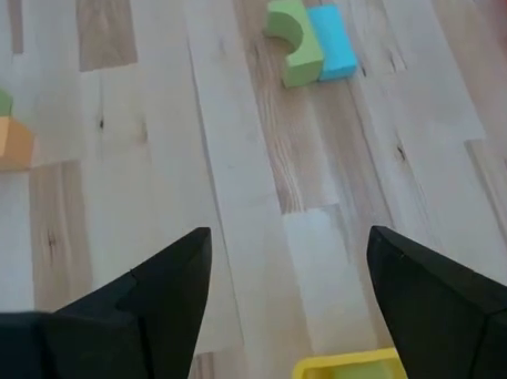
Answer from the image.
- Is the direct distance between the light blue bar and the gripper's fingertips at most 28 cm?
[1] No
[2] Yes
- [2]
- Measured directly from the gripper's fingertips, is the green arch block located at column 293, row 41 at most 41 cm away?
[1] Yes
[2] No
- [1]
